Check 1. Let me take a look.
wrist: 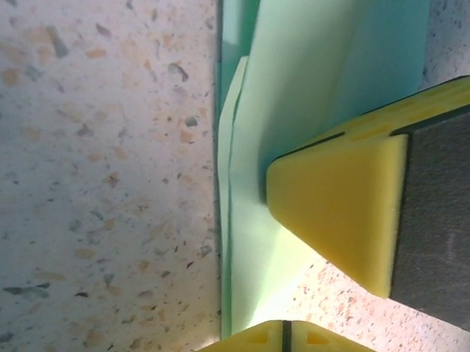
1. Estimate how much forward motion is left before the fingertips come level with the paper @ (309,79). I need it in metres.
Close to 0.038 meters.
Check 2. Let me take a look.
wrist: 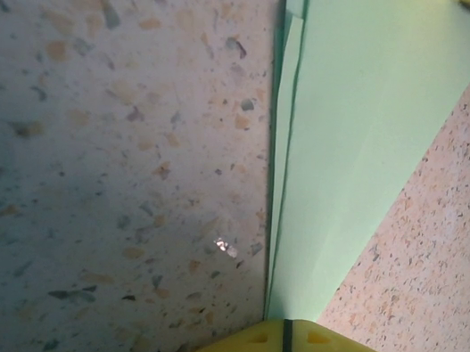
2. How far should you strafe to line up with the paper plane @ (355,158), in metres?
From here, 0.018 meters to the right.
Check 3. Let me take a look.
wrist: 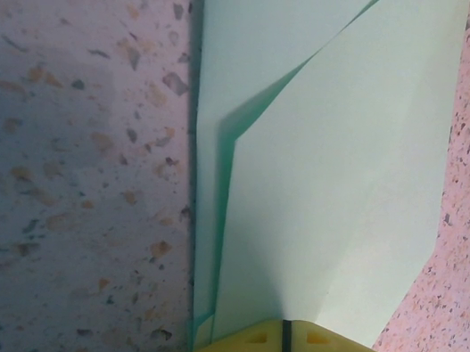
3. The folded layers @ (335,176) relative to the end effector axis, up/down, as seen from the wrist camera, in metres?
Just 0.037 meters up.
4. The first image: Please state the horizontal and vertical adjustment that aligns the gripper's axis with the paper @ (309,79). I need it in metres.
It needs 0.006 meters to the right and 0.061 meters up.
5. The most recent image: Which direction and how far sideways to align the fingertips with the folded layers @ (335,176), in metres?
Roughly 0.013 meters to the right.
